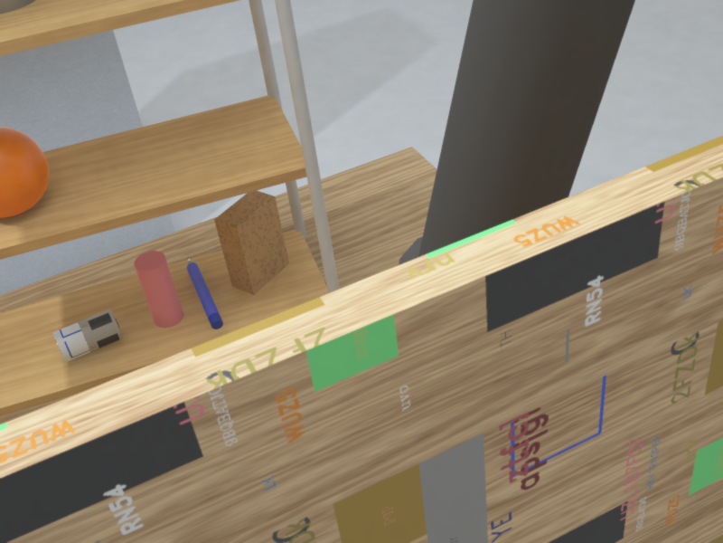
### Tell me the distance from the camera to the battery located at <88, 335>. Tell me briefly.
The depth is 89.5cm.

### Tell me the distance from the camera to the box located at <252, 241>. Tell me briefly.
The depth is 92.6cm.

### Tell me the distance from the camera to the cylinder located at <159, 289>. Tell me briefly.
The depth is 90.0cm.

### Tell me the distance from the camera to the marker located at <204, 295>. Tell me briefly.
The depth is 94.6cm.

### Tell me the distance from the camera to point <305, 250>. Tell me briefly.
The depth is 100.9cm.

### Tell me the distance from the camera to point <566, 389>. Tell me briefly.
The depth is 33.3cm.

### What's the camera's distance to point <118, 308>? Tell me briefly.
Looks like 96.6cm.

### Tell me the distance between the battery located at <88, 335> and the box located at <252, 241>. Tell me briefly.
Around 19.1cm, point to point.

